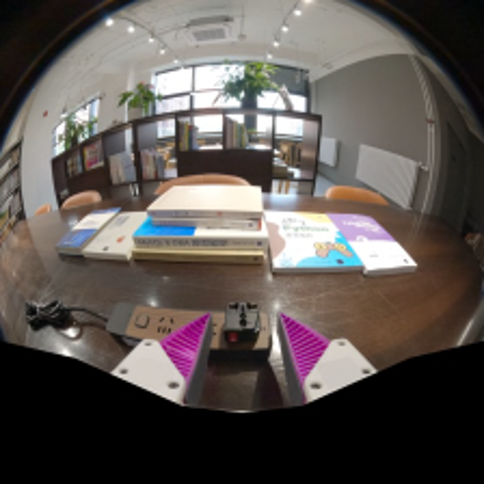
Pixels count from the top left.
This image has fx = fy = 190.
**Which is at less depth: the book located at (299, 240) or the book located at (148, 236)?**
The book located at (148, 236) sits closer.

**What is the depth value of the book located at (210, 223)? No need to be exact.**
Maybe 36 cm.

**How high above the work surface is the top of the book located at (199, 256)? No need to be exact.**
It reaches 2 cm.

